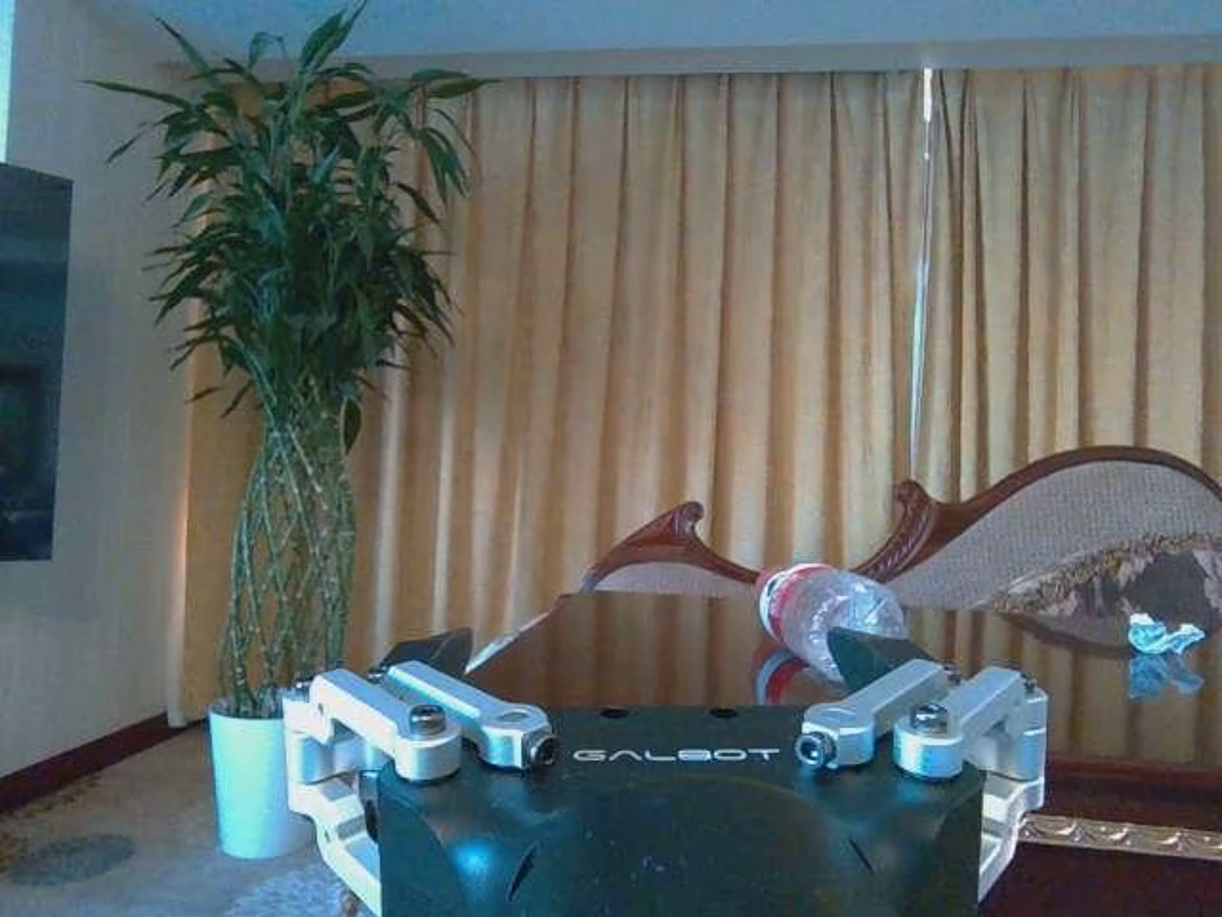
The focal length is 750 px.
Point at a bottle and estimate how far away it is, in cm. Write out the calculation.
Position in the image: (808, 600)
Edges: (781, 641), (869, 580)
Size in pixels = √((869 − 781)² + (641 − 580)²) = 107 px
True size ≈ 7.1 cm
Depth = focal length × true size ÷ size in pixels = 750 × 7.1 ÷ 107 = 49.8 cm
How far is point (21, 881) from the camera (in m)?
1.68
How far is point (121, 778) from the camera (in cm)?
221.3
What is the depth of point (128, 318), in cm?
238.4
